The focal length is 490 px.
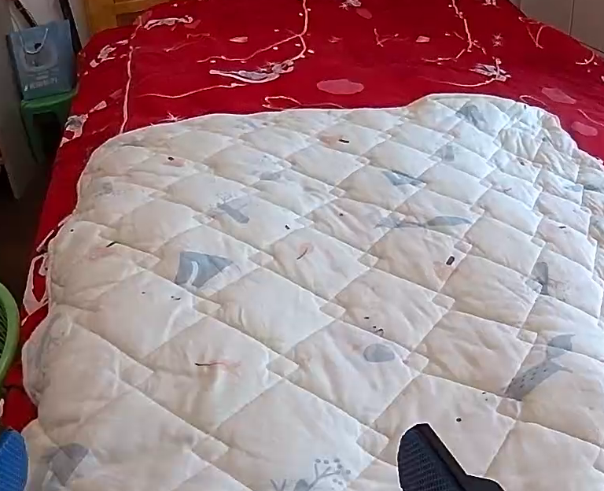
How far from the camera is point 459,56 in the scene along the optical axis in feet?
4.000

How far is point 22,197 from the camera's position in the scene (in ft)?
5.038

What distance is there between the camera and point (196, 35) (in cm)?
124.6

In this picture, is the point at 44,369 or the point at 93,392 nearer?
the point at 93,392

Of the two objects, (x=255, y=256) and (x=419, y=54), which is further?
(x=419, y=54)

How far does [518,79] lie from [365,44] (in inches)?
16.44

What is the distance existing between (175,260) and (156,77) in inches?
24.27

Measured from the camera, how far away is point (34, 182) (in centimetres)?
162.3

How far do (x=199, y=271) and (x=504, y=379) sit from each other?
248mm

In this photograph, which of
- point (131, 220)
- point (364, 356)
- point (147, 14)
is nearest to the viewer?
point (364, 356)

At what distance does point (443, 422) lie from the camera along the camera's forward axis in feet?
0.929

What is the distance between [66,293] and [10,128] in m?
1.486

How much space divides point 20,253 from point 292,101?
995mm

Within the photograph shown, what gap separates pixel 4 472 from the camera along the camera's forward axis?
0.082 metres

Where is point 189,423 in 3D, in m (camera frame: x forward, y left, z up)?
(0.264, 0.064, -0.104)

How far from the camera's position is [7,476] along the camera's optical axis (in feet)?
0.270

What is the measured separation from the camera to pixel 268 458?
24.9 centimetres

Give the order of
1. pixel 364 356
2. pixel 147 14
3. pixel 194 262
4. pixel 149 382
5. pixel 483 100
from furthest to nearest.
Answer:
pixel 147 14 > pixel 483 100 > pixel 194 262 > pixel 364 356 > pixel 149 382

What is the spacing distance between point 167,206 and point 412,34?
1234 millimetres

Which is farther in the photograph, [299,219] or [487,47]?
[487,47]

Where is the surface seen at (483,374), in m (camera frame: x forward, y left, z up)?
(0.315, -0.130, -0.085)

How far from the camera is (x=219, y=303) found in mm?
356

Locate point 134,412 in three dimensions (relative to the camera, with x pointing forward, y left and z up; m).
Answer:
(0.267, 0.099, -0.100)
